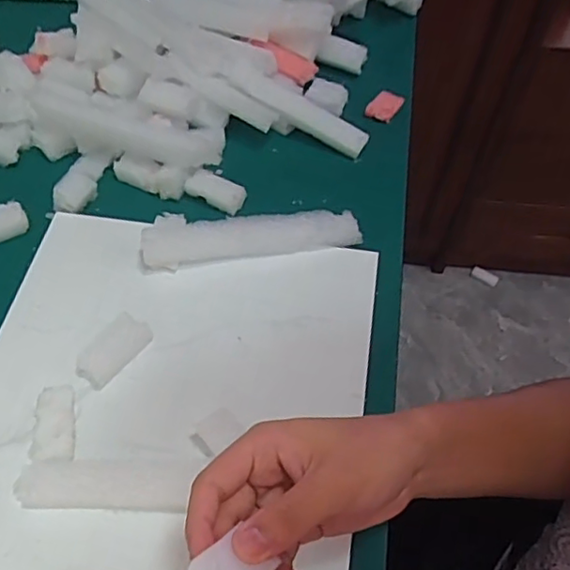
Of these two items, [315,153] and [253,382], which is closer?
[253,382]

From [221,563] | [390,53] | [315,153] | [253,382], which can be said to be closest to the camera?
[221,563]

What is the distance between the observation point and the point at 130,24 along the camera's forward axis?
0.643m

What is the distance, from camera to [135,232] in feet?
1.752

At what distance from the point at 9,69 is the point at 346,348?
43.7 cm

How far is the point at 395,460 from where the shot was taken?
11.81 inches

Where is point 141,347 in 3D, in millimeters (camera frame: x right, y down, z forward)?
(-114, 50, 465)

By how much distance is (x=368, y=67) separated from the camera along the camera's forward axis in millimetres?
669

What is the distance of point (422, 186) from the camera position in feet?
3.981

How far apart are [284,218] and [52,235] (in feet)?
0.682

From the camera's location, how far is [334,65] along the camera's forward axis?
0.669 meters

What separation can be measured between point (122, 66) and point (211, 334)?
1.005 feet

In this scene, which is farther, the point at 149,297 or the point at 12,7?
the point at 12,7

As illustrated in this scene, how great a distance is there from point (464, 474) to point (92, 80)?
20.08 inches

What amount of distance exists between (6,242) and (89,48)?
21.3 cm

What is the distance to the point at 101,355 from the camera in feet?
1.485

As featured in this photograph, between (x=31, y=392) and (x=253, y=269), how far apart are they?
0.205m

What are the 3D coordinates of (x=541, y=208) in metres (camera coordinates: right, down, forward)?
(0.493, -0.144, 1.203)

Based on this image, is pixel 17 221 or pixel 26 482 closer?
pixel 26 482

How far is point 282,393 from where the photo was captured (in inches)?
17.68

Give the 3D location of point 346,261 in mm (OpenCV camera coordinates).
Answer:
(53, -20, 529)

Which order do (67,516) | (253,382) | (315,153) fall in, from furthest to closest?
(315,153), (253,382), (67,516)

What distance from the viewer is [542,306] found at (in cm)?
133.9
